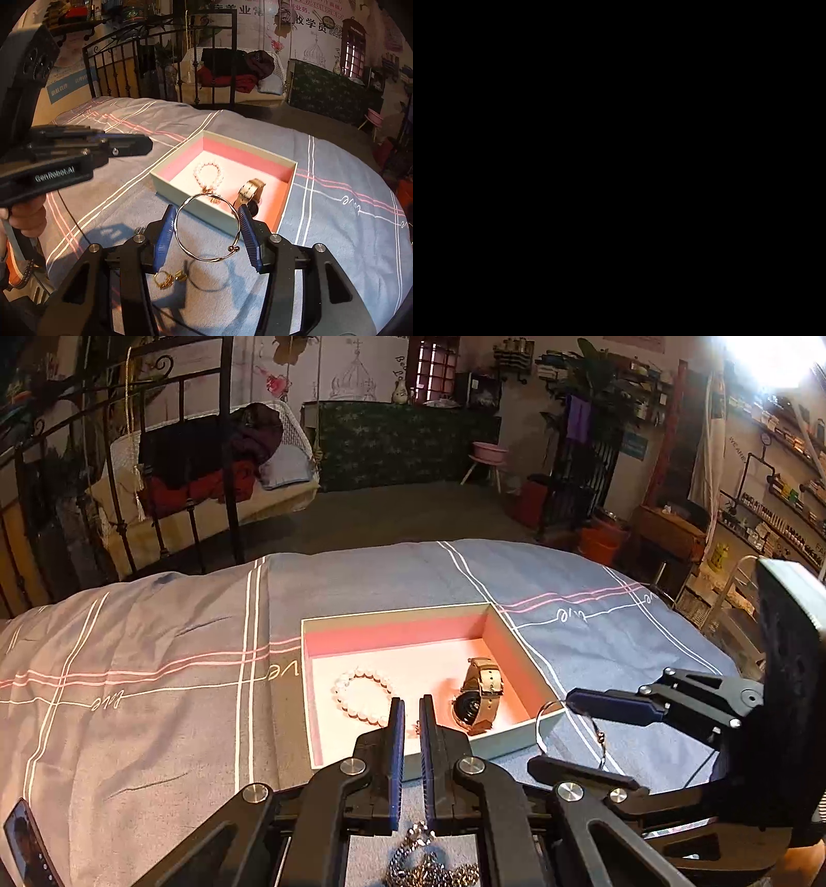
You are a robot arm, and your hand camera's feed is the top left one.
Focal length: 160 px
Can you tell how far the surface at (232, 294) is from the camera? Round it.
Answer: 5 in
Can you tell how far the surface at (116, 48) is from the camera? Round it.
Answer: 31 in
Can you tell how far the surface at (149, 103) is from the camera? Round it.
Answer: 24 in
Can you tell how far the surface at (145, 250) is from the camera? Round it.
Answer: 3 in
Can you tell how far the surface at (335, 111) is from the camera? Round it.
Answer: 68 in
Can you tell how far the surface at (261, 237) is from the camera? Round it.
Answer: 3 in
